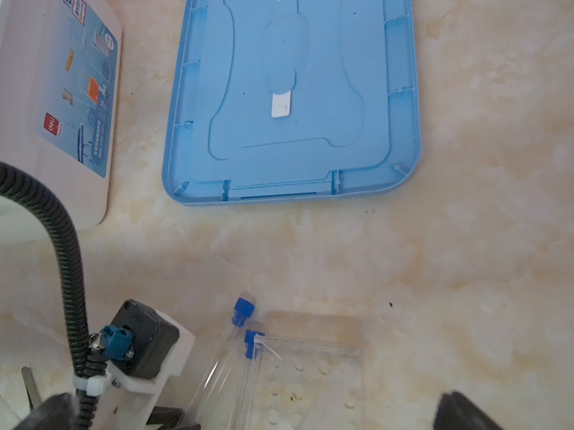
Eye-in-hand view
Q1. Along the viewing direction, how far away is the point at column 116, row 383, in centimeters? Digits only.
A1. 20.0

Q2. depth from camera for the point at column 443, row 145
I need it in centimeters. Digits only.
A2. 32.2

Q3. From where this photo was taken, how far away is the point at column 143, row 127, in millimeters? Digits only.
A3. 421

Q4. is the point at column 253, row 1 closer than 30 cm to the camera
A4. no

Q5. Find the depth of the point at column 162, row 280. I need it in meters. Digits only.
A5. 0.355

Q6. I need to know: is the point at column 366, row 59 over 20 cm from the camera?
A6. yes

